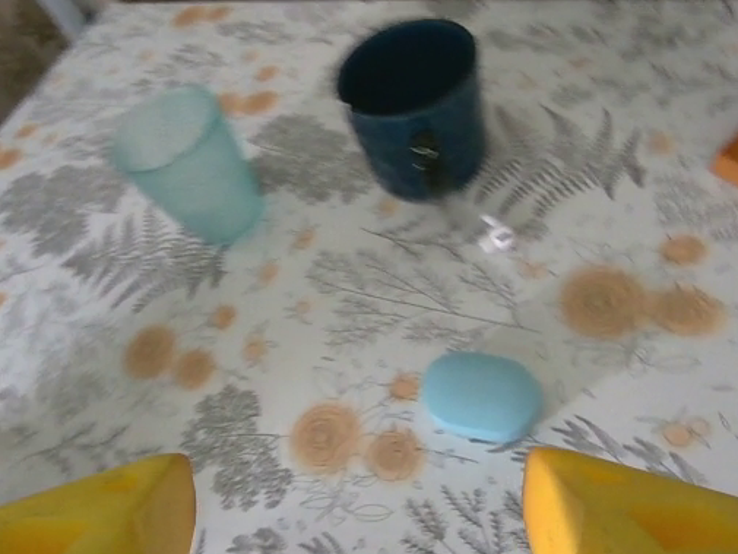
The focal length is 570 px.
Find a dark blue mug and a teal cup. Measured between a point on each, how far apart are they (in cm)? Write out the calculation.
Dark blue mug: pixel (408, 81), depth: about 38.5 cm
Teal cup: pixel (203, 171), depth: about 35.6 cm
Difference in the image plane: about 14.6 cm
Depth difference = 38.5 - 35.6 = 2.9 cm
Total distance = sqrt(difference in the image plane^2 + depth difference^2) = sqrt(14.6^2 + 2.9^2) = 14.9 cm
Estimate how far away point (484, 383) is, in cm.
28.6
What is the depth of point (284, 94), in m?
0.50
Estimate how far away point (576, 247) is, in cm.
34.1
